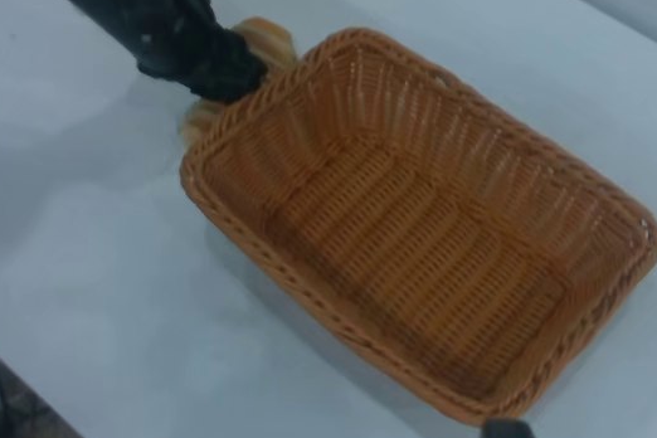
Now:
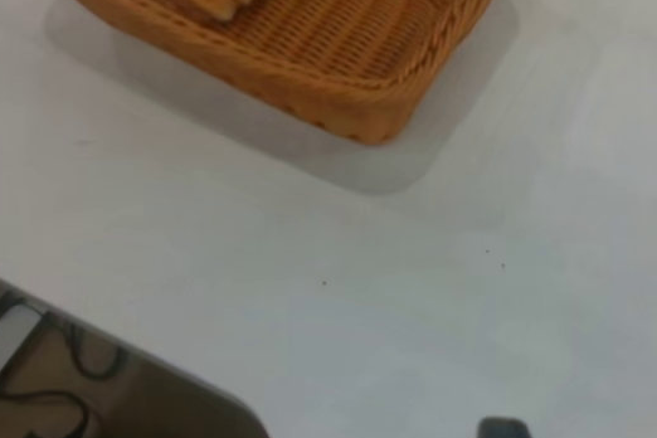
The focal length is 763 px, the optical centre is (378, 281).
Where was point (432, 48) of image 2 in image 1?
[536, 379]
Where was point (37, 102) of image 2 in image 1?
[186, 308]
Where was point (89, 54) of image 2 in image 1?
[238, 268]
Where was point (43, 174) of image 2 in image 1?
[180, 382]
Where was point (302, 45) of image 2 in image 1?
[423, 298]
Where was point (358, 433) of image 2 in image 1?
out of view
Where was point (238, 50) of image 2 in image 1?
[364, 341]
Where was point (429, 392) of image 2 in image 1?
out of view
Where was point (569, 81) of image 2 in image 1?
out of view
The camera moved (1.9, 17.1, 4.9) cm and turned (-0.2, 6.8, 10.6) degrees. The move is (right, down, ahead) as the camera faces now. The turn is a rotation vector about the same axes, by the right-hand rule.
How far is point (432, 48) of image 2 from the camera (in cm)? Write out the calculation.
In image 1: (536, 379)
Lens distortion: small
Without the rotation = (536, 379) rotated by (0.2, -6.8, -10.6) degrees = (459, 353)
Parallax in y = 353 - 48 = 305 px
Pixels from centre = 353 - 281 = 72 px
Depth = (focal length · move down - pixels from centre · move ahead) / parallax = (763 · 17.1 - 72 · 4.9) / 305 = (13047.3 - 352.8) / 305 = 12694.5 / 305 = 41.6 cm
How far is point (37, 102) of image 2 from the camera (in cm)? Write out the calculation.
In image 1: (186, 308)
Lens distortion: small
Without the rotation = (186, 308) rotated by (0.2, -6.8, -10.6) degrees = (95, 351)
Parallax in y = 351 - 102 = 249 px
Pixels from centre = 351 - 281 = 70 px
Depth = (focal length · move down - pixels from centre · move ahead) / parallax = (763 · 17.1 - 70 · 4.9) / 249 = (13047.3 - 343) / 249 = 12704.3 / 249 = 51.0 cm
